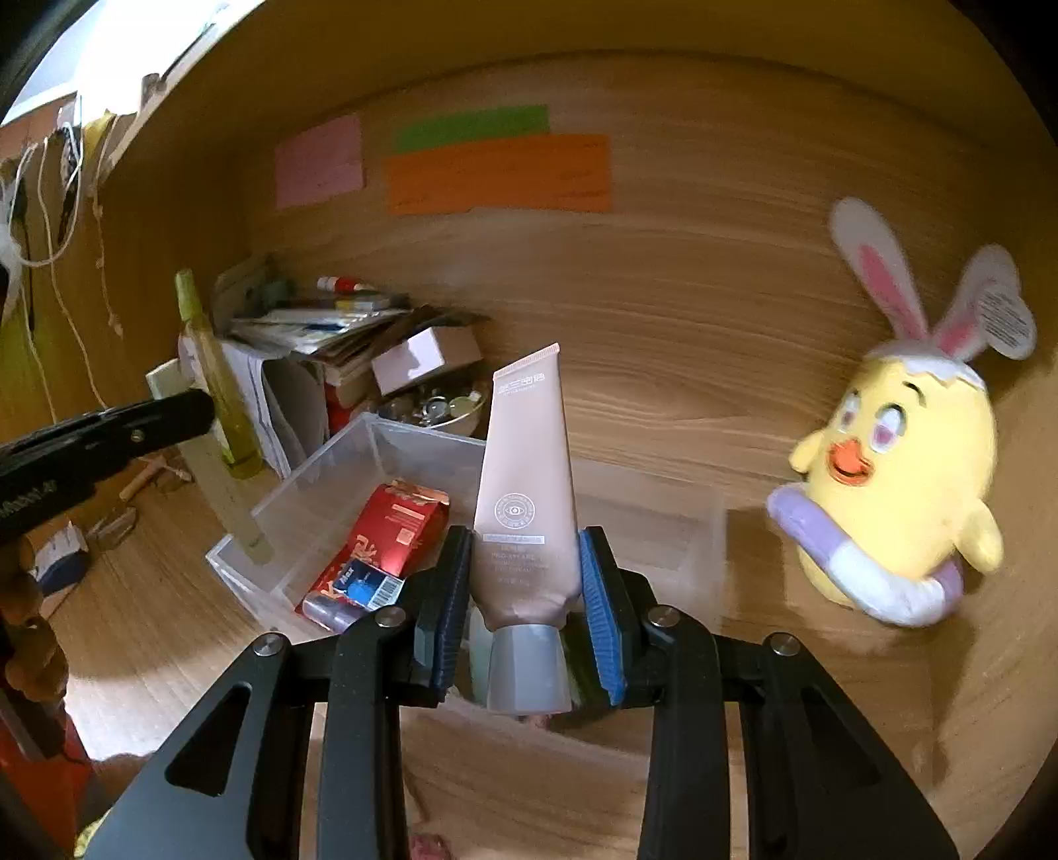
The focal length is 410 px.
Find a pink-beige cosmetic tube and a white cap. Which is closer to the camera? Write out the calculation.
Pink-beige cosmetic tube: at (527, 556), depth ≈ 11.4 cm
White cap: at (527, 664), depth ≈ 8.9 cm
Depths: 8.9 < 11.4
Closer: white cap
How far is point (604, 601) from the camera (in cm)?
8.5
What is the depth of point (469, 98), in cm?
24.8
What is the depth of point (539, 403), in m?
0.157
